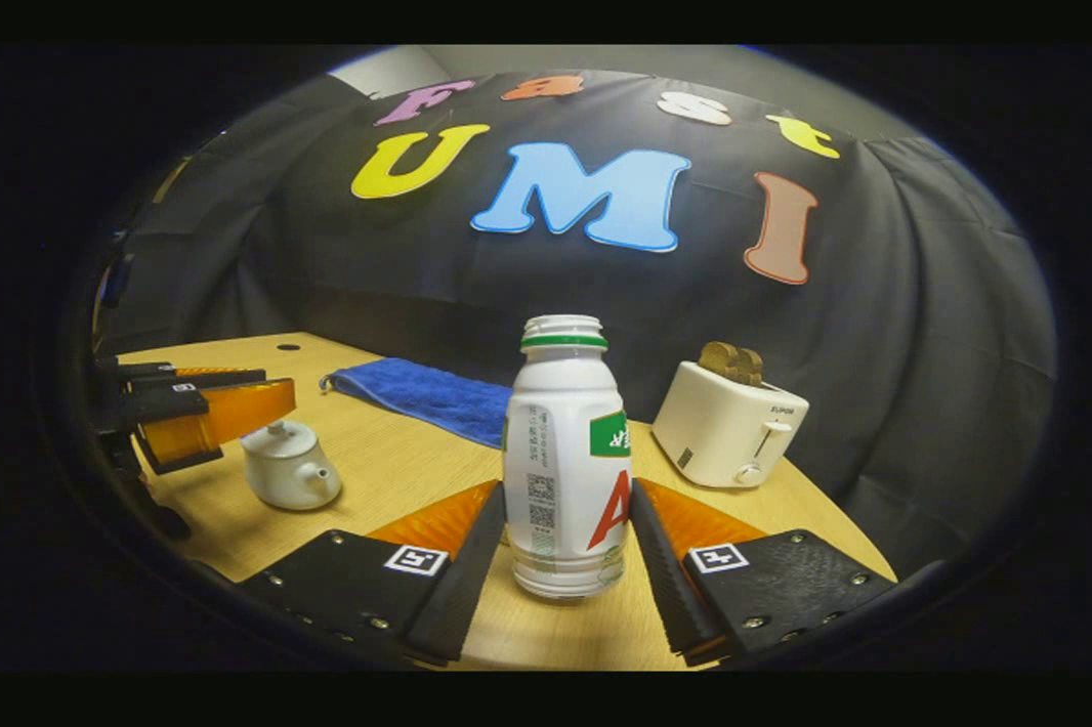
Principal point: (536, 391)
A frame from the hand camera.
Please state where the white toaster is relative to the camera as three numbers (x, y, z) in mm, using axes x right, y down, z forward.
(200, 39, 322)
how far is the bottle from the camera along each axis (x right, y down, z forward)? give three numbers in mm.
(10, 11, 123)
